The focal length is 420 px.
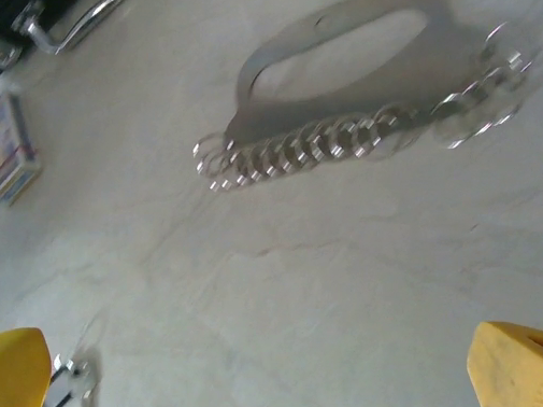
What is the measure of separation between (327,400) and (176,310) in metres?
0.105

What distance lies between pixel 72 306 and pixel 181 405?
0.119m

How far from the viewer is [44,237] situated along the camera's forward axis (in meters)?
0.337

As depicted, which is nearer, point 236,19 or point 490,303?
point 490,303

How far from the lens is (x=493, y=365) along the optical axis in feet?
0.289

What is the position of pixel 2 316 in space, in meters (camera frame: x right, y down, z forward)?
(-0.231, 0.097, 0.352)

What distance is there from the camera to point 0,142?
35.3 centimetres

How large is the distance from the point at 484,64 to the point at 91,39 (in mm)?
296

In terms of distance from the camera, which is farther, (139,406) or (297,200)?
(139,406)

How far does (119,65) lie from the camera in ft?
1.045

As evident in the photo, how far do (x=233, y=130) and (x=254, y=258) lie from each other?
0.079 m

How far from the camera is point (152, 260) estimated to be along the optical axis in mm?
278

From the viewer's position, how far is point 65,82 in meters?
0.350

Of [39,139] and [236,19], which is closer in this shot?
[236,19]

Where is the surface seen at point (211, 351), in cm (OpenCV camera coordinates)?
(-3.5, 8.6, 24.8)

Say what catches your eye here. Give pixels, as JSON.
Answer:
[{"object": "keyring holder", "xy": [342, 81]}]

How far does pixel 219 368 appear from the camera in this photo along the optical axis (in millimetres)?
244

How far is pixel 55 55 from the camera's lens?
36.3 centimetres
